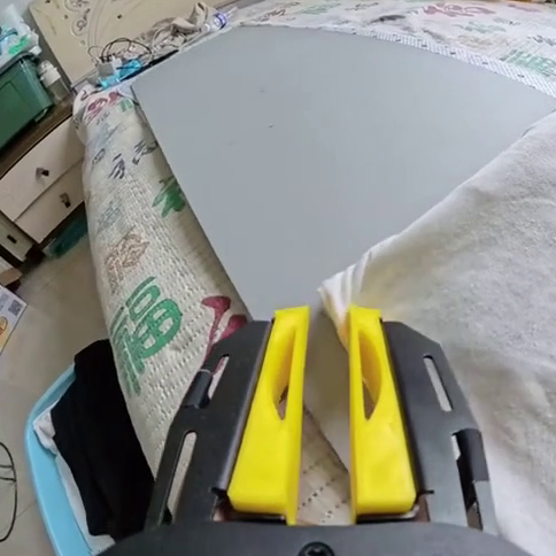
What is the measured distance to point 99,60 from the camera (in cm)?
148.1

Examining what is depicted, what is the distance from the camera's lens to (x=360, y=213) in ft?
1.079

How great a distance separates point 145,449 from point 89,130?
123.6cm

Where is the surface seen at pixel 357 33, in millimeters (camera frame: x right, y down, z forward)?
(194, -684, 737)

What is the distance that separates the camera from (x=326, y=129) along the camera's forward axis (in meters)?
0.447

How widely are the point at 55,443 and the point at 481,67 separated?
1.252m

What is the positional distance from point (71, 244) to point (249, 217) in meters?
1.934

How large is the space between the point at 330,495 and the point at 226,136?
544mm

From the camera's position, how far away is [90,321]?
4.557ft

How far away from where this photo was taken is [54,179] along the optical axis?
5.138 feet

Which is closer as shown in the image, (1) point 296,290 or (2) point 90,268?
(1) point 296,290

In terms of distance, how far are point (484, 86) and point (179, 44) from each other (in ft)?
5.512

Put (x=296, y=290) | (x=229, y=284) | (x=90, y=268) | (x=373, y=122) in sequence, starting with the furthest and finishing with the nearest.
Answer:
(x=90, y=268), (x=373, y=122), (x=229, y=284), (x=296, y=290)

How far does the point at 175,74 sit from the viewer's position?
102.7cm

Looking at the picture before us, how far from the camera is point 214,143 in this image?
53.7cm

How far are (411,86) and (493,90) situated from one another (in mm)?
140

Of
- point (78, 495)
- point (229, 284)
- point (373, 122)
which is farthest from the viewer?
point (78, 495)

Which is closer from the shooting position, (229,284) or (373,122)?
(229,284)

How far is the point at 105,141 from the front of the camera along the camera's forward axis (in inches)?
34.36

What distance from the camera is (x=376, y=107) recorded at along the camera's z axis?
1.473 ft

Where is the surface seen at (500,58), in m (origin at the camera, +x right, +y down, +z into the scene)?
(0.457, -0.498, 0.501)

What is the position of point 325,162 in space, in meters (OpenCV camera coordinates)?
(0.058, -0.149, 0.398)

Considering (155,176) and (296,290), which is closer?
(296,290)
